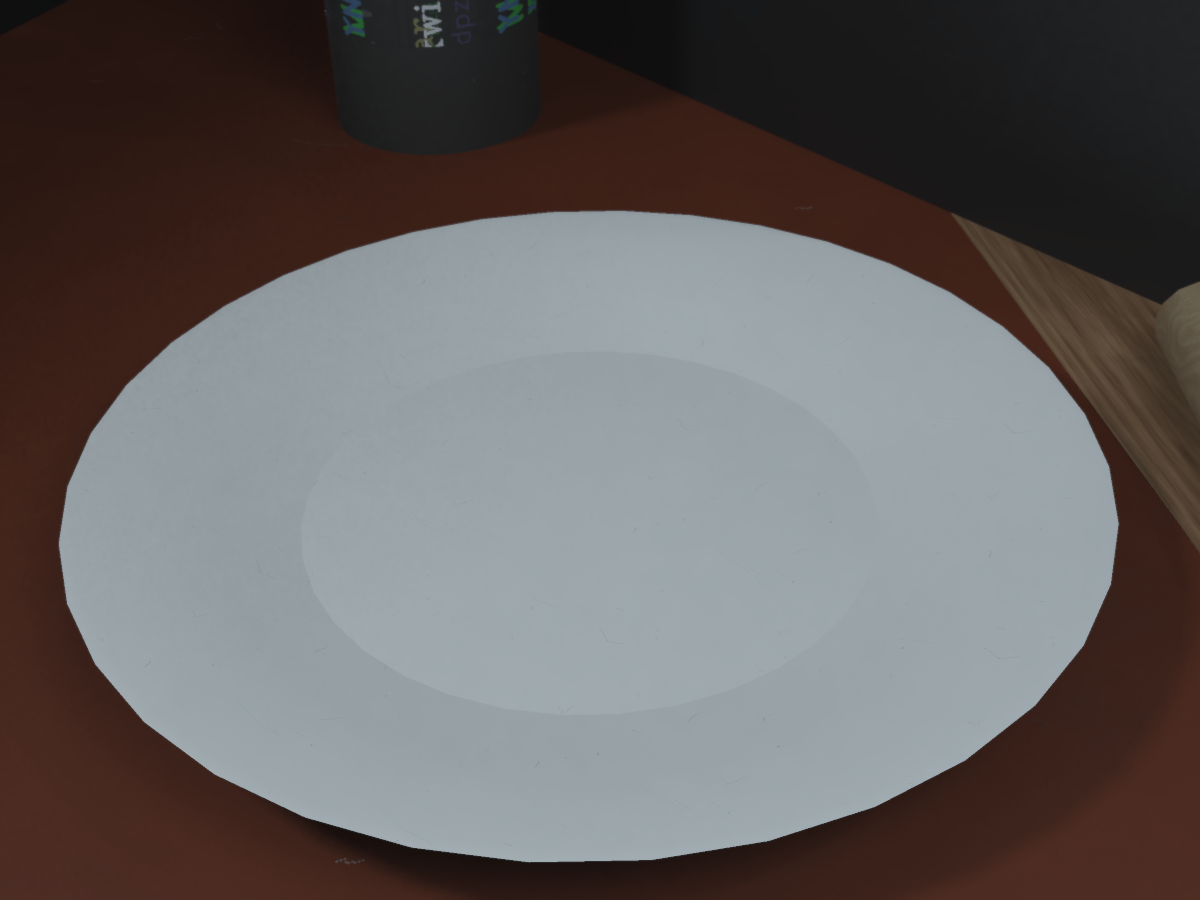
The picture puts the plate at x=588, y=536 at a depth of 36.7 centimetres.
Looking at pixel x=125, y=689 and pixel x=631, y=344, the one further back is pixel x=631, y=344.
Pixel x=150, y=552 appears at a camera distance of 34.7 centimetres.
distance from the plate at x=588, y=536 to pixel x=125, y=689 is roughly 11.4 centimetres
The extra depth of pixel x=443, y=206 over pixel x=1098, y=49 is 7.7 centimetres.
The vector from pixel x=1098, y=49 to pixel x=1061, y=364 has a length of 9.1 centimetres.
